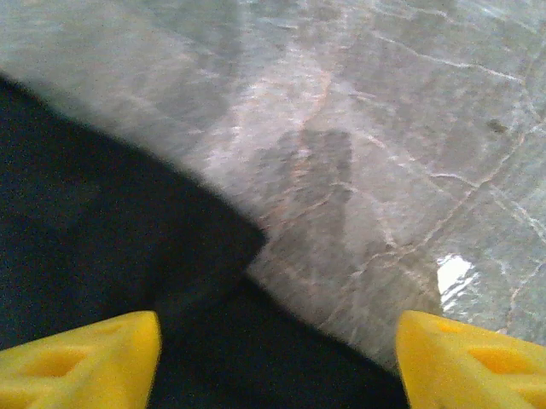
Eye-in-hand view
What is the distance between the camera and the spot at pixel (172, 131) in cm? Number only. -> 9.7
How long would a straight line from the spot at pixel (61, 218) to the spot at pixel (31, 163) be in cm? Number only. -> 1.8
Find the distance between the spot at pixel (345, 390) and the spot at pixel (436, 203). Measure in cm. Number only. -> 5.8
